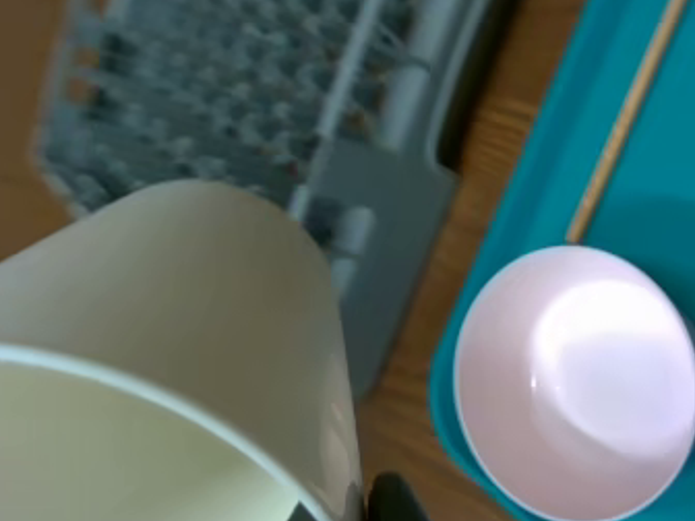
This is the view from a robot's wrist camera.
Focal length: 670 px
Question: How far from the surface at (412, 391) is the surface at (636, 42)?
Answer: Around 23.7 cm.

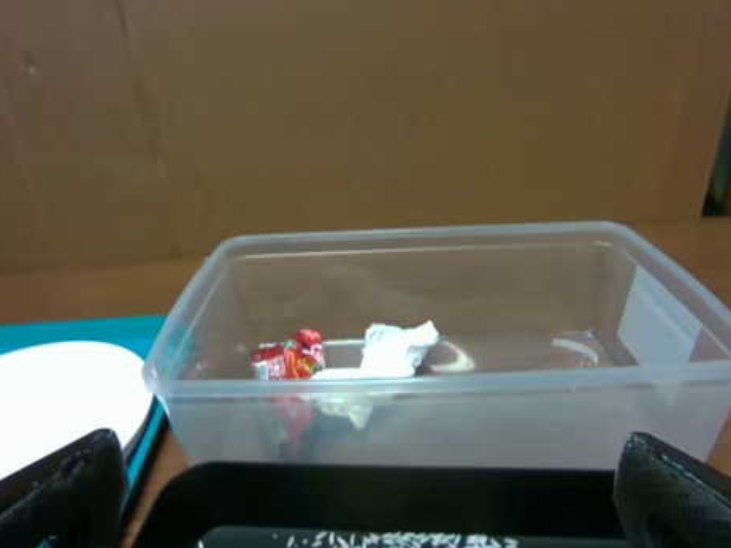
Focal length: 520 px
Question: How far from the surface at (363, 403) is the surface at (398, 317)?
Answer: Around 18.1 cm.

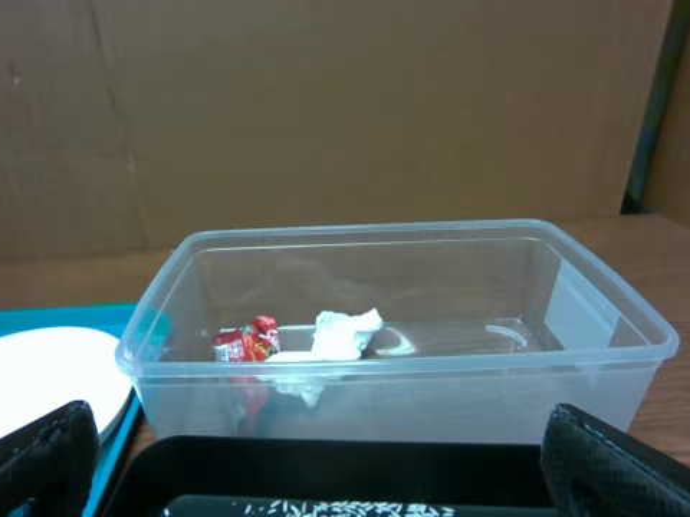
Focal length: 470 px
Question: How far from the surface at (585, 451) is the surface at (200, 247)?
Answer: Around 34.7 cm.

